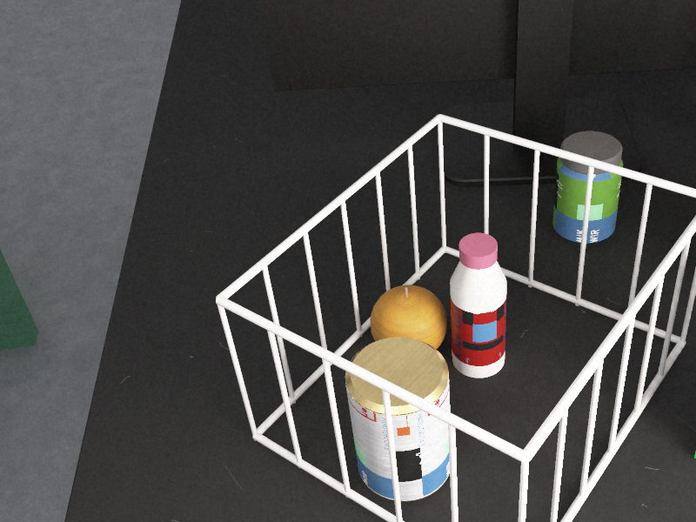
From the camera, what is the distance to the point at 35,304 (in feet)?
7.542

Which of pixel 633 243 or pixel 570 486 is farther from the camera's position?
pixel 633 243

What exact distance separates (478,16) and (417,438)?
50.1 cm

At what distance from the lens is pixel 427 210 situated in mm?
925

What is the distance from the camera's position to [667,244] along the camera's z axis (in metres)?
0.844

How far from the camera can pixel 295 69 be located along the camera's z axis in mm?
959

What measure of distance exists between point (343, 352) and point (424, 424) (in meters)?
0.189

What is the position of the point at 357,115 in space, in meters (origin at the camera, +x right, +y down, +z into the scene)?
(0.012, -0.188, 1.095)

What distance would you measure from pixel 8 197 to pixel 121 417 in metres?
2.191

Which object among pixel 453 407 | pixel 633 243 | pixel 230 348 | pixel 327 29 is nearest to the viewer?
pixel 230 348

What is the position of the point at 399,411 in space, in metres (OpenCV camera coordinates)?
(0.035, 0.102, 0.578)

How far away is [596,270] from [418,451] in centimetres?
31.7

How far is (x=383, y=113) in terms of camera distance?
3.582ft

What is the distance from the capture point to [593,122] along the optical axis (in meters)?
1.008

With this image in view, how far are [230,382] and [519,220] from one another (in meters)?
0.352

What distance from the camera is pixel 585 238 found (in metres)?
0.738

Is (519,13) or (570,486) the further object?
(519,13)

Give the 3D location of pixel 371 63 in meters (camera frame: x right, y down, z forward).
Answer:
(0.027, -0.221, 0.948)

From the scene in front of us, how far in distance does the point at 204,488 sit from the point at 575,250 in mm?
429

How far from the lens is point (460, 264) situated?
67.9 centimetres

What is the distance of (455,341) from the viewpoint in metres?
0.724

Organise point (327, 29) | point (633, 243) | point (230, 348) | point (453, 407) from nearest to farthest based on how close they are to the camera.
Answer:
1. point (230, 348)
2. point (453, 407)
3. point (633, 243)
4. point (327, 29)
